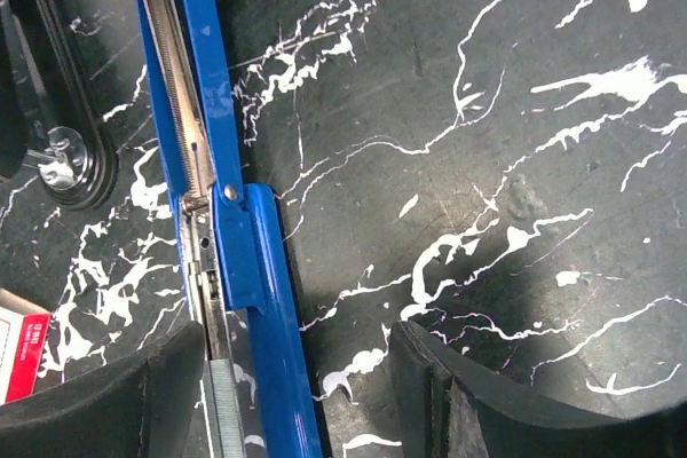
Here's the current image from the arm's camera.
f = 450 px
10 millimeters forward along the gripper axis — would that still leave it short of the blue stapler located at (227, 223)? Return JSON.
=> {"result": true}
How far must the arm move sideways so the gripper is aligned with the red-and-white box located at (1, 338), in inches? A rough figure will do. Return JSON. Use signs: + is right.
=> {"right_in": -6}
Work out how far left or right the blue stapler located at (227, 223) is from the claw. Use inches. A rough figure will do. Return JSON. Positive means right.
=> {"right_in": -1}
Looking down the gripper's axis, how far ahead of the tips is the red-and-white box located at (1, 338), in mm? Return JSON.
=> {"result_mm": 34}
